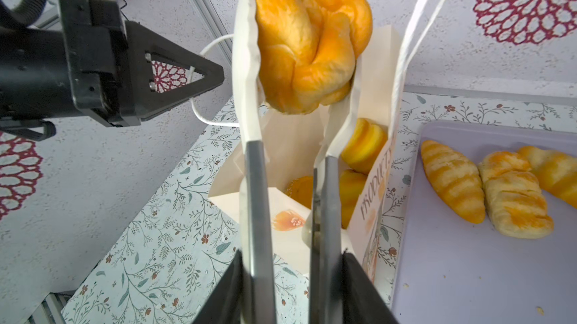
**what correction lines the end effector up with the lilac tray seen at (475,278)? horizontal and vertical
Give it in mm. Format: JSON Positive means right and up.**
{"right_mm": 238, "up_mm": -200}

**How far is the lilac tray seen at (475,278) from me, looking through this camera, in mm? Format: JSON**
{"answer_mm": 294}

